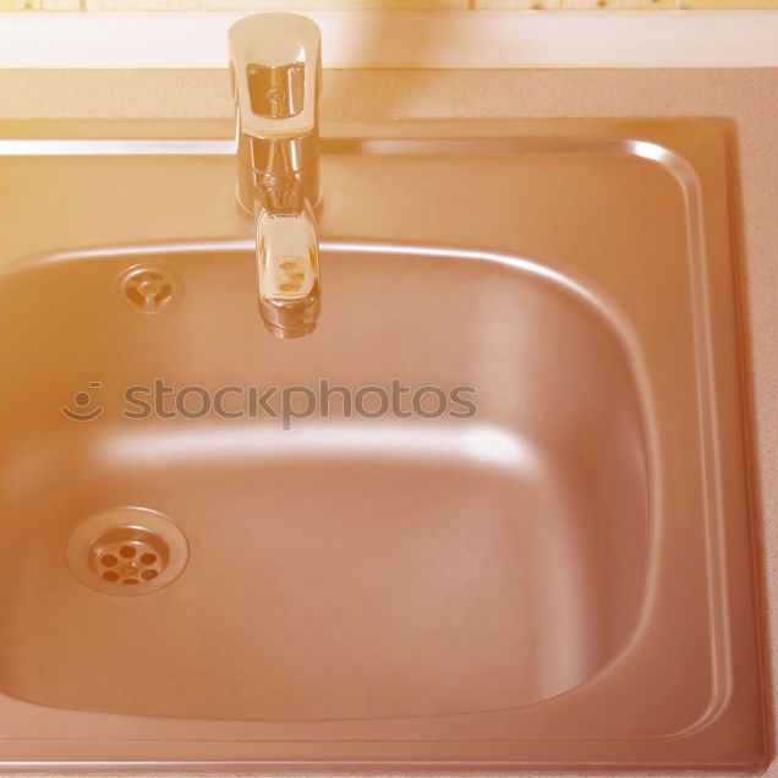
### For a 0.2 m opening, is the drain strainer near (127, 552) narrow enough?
Yes

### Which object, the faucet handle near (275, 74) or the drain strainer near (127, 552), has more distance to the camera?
The drain strainer sits farther back.

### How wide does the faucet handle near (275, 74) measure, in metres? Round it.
Probably around 0.05 m.

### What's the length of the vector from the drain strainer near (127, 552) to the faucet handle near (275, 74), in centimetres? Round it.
It comes to 33 cm.

